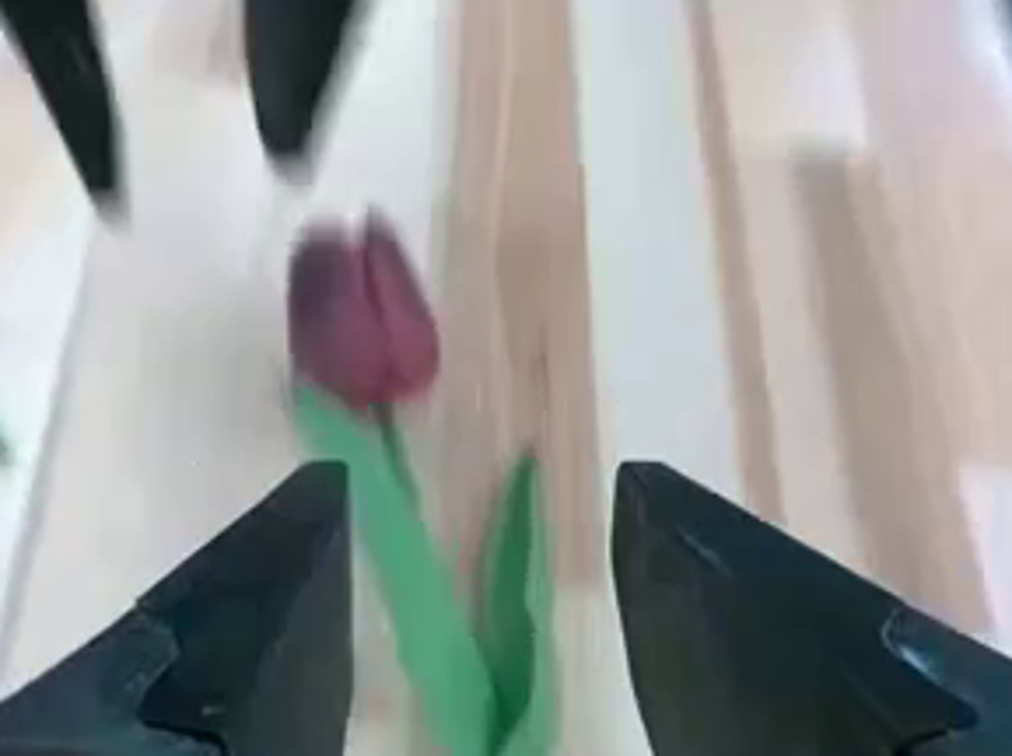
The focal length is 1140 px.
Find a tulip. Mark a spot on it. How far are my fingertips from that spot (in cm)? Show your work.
Where the fingertips would meet: at (484, 521), depth: about 11.0 cm
Tulip: at (365, 313), depth: about 25.3 cm
Forward = object depth - fingertip depth = 25.3 - 11.0 = 14.3 cm
Right of the fingertips: about -1.3 cm
Down from the fingertips: about -2.1 cm
Straight-line distance = sqrt(forward^2 + right^2 + down^2) = sqrt(14.3^2 + (-1.3)^2 + (-2.1)^2) = 14.5 cm
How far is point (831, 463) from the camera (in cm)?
27.6
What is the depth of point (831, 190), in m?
0.32
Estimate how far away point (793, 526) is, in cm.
26.6
